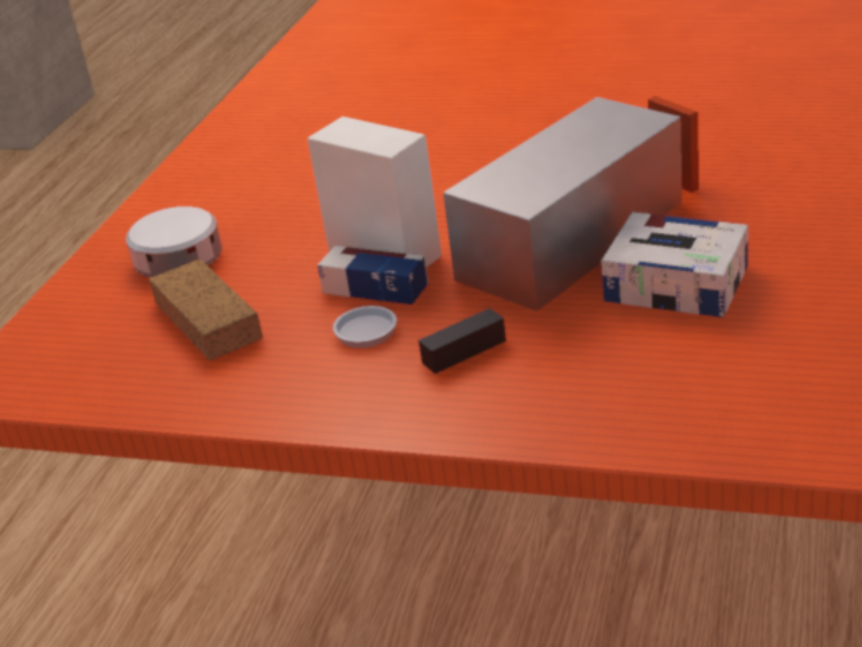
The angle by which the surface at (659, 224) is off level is 0 degrees.
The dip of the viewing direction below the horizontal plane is 33 degrees.
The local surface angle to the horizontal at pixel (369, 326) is 0 degrees.
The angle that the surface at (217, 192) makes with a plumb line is 90 degrees.
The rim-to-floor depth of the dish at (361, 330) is 6 mm.
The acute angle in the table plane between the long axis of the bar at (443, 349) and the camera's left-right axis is 32 degrees.
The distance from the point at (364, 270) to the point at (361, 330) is 60 mm.
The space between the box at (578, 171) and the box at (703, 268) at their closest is 14 mm.
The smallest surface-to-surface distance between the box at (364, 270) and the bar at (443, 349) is 81 mm.
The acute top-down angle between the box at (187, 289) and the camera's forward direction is 27 degrees.
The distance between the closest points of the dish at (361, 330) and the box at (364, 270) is 20 mm.
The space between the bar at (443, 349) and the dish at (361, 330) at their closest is 46 mm.
